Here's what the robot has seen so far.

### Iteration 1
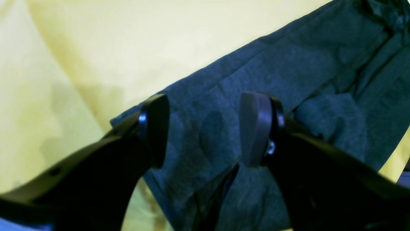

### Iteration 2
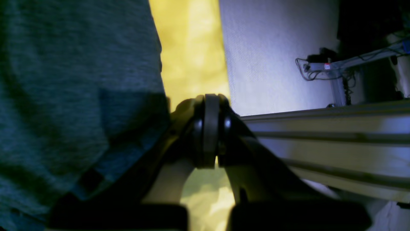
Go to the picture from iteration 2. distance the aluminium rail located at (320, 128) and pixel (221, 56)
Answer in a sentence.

The aluminium rail located at (320, 128) and pixel (221, 56) are 109 millimetres apart.

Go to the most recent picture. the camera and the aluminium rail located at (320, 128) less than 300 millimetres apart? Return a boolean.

true

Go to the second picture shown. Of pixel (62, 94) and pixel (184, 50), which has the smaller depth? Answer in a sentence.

Out of pixel (62, 94) and pixel (184, 50), closest to the camera is pixel (62, 94).

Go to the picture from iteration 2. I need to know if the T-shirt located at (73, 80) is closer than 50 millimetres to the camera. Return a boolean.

false

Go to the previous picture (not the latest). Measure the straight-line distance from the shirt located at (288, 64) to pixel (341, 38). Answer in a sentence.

The distance of the shirt located at (288, 64) from pixel (341, 38) is about 105 millimetres.

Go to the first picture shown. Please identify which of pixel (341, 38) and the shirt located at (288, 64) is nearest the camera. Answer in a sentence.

Pixel (341, 38) and the shirt located at (288, 64) differ in depth, and the closer of them is the shirt located at (288, 64).

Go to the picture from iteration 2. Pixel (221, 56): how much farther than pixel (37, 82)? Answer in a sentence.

Seen from the camera, pixel (221, 56) lies further off than pixel (37, 82) by about 74 millimetres.

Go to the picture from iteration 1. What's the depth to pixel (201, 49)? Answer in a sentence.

The range from the camera to pixel (201, 49) is 164 millimetres.

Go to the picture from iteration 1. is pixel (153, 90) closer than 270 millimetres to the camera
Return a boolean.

true

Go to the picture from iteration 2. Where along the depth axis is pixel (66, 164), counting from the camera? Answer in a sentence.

Pixel (66, 164) lies at roughly 93 millimetres from the camera.

